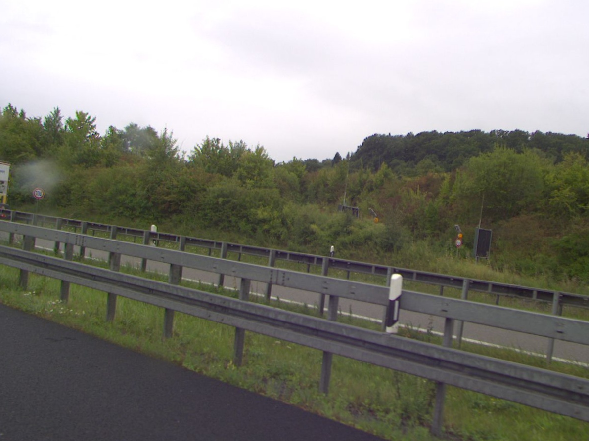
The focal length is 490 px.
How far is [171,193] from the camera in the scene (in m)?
32.8

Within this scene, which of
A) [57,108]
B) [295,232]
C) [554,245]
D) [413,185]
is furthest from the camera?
[413,185]

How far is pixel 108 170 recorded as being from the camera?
38.3 metres

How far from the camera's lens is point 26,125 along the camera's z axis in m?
50.1

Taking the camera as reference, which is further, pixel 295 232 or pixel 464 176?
pixel 464 176

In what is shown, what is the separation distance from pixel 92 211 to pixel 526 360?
3748 centimetres

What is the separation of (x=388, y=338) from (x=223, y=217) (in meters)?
22.9

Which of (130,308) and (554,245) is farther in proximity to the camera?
(554,245)

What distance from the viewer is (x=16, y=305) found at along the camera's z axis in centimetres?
764

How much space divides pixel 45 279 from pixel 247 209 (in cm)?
1999

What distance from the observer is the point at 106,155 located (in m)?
45.6

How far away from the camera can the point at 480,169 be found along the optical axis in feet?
167

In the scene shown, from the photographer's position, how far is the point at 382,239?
22.9 meters

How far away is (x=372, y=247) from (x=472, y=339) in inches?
579

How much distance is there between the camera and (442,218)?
176 ft

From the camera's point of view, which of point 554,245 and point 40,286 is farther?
point 554,245

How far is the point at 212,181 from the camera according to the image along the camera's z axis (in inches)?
1246

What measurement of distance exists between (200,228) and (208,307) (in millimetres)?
25338

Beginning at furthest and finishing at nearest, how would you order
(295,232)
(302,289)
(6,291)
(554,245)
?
(554,245) > (295,232) > (6,291) > (302,289)

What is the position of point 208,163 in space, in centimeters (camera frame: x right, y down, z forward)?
(-594, -378, 3491)

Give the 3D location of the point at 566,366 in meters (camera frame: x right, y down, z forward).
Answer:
(3.87, 1.99, 6.56)

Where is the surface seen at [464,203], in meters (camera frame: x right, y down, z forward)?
(18.69, -1.83, 52.54)

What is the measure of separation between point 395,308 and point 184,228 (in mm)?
27761
